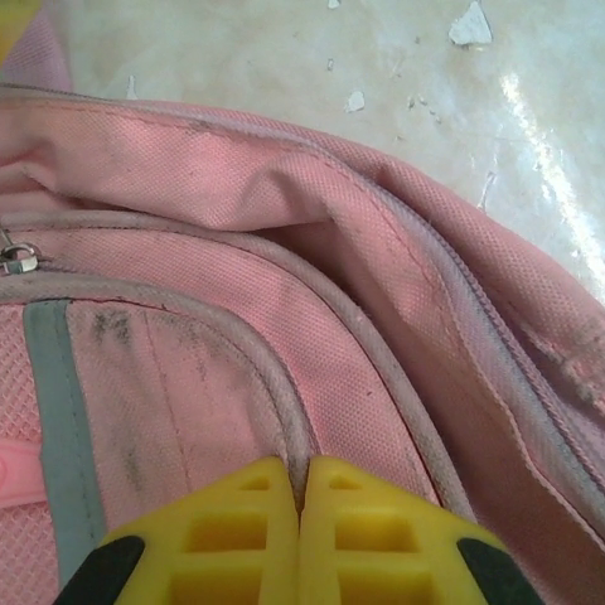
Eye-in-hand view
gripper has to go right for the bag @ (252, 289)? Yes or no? No.
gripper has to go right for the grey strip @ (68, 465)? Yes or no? No.
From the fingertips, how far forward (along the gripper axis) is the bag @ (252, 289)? Something like 36 millimeters.
